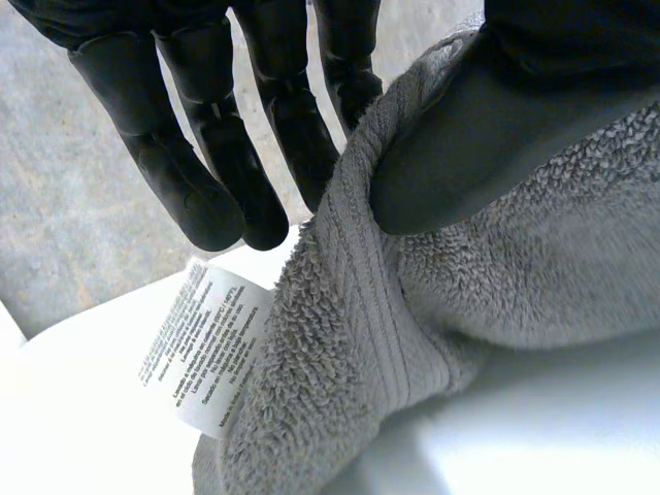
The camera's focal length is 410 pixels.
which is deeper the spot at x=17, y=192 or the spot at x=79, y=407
The spot at x=17, y=192
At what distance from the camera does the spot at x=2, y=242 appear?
Approximately 20.8 inches
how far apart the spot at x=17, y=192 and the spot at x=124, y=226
Approximately 5.2 inches
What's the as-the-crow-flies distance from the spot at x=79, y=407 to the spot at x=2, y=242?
Approximately 13.1 inches
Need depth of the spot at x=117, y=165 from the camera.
Approximately 21.6 inches
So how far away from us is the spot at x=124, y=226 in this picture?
Approximately 22.4 inches
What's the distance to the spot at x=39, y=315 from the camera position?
Approximately 21.9 inches
